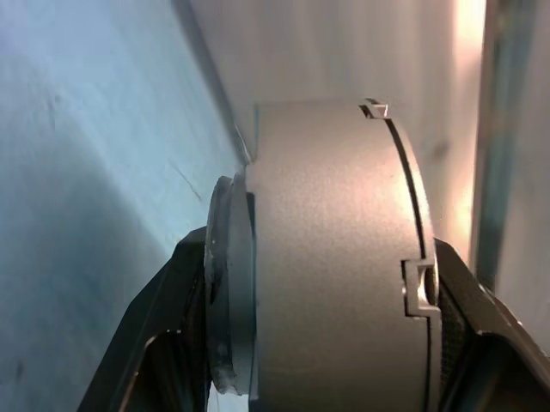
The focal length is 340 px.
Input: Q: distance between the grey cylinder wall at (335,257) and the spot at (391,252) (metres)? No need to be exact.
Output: 0.01 m
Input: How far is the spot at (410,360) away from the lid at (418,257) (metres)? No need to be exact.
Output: 0.02 m
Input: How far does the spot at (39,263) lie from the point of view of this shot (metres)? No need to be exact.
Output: 0.10 m
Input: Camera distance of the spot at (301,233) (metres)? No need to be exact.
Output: 0.06 m
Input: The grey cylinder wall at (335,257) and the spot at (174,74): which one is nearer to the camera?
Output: The grey cylinder wall at (335,257)
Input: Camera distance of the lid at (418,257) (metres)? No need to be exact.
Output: 0.06 m
